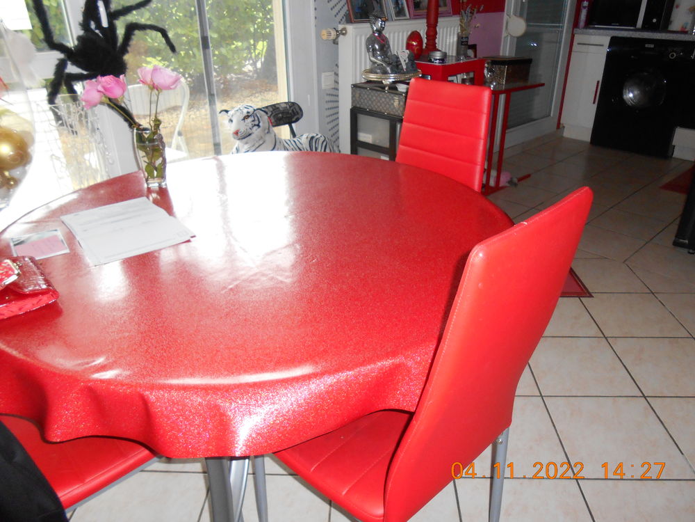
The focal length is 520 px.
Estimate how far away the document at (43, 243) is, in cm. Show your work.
Edges: (12, 252), (65, 241)
Physical size ≈ 11.4 cm
Size in pixels = √((65 − 12)² + (252 − 241)²) = 54 px
Depth = focal length × physical size / size in pixels = 520 × 11.4 / 54 = 109.8 cm
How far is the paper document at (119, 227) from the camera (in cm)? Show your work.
Edges: (61, 217), (194, 236)
Physical size ≈ 31.6 cm
Size in pixels = √((194 − 61)² + (236 − 217)²) = 134 px
Depth = focal length × physical size / size in pixels = 520 × 31.6 / 134 = 122.6 cm
